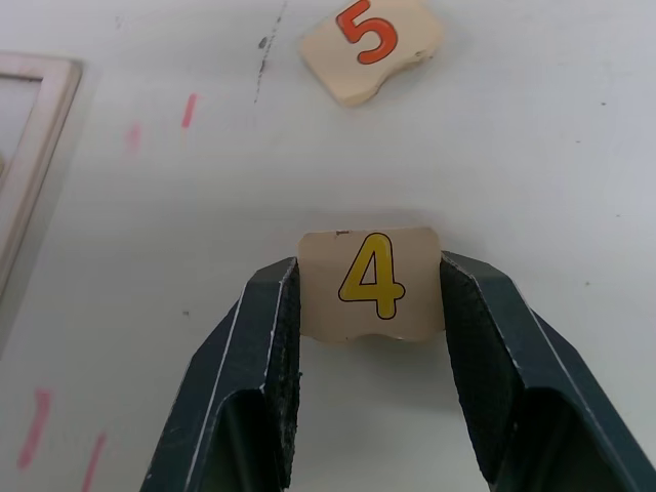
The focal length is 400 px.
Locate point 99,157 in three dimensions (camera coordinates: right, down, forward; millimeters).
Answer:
(-70, -26, 122)

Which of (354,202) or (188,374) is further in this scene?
(354,202)

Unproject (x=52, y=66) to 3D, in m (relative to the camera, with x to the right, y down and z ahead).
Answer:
(-0.090, -0.058, 0.131)

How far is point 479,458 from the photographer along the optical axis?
0.233 feet

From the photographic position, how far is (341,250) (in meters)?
0.10

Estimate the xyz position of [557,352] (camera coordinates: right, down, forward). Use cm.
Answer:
(3.6, 1.7, 6.1)

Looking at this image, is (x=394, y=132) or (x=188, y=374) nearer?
(x=188, y=374)

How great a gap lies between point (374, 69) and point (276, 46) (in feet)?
0.10

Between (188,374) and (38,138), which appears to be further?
(38,138)

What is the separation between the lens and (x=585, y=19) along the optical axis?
0.11 m

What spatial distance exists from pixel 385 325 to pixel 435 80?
0.07 m

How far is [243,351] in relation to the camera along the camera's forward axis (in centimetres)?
6.3

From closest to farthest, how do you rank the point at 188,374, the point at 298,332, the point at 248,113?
1. the point at 188,374
2. the point at 298,332
3. the point at 248,113

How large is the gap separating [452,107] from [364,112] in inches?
0.95

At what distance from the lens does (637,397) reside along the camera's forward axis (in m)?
0.09

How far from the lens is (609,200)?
0.324 ft

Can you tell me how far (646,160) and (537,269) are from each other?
0.04 metres

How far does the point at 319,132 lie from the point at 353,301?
50 millimetres

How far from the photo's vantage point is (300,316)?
9.5 cm

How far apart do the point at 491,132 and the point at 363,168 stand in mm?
36

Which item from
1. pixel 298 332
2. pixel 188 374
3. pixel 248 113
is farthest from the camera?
pixel 248 113

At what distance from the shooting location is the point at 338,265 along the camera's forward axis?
9.7 centimetres

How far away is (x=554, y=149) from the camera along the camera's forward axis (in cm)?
10.3
